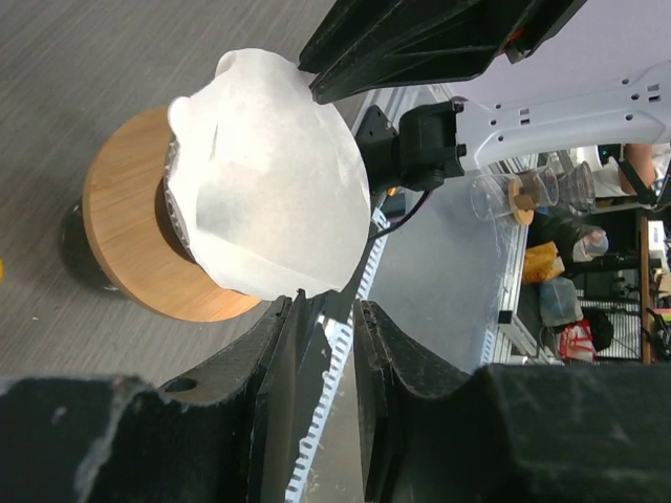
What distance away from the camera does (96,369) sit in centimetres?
30.4

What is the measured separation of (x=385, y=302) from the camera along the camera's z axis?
564mm

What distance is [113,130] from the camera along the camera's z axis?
12.93 inches

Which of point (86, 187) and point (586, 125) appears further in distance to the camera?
point (586, 125)

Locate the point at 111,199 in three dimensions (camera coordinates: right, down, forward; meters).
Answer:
(-0.105, -0.025, 0.190)

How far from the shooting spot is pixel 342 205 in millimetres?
212

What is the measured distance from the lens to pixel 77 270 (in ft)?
0.986

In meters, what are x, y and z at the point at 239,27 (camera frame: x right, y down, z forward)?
(-0.102, -0.238, 0.430)

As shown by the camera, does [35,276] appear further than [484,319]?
No

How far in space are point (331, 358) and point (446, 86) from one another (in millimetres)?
543

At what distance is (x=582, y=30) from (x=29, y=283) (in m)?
0.742

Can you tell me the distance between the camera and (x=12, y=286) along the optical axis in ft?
0.893

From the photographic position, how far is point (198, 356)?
0.364m

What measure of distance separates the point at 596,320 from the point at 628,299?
12.36 inches

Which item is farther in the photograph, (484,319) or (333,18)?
(484,319)

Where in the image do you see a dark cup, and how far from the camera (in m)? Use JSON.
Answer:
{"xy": [79, 252], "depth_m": 0.302}

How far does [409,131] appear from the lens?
0.457 metres

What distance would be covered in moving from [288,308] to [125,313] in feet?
0.819
